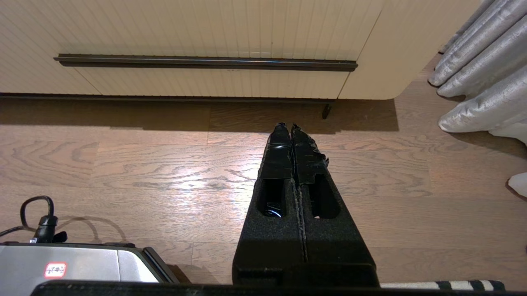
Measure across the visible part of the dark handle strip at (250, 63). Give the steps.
Actual size: about 59.1 cm
Endpoints: (55, 60), (357, 66)
Apparent size = sqrt((357 - 55)^2 + (66 - 60)^2) = 302 px
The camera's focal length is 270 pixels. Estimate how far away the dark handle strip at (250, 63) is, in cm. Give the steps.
Distance from the camera = focal length * actual size / apparent size = 270 * 59.1 / 302 = 52.8 cm
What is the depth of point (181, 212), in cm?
68.7
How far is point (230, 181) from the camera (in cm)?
71.2
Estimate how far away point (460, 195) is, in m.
0.718
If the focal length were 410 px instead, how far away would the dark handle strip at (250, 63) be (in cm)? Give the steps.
Distance from the camera = focal length * actual size / apparent size = 410 * 59.1 / 302 = 80.2 cm
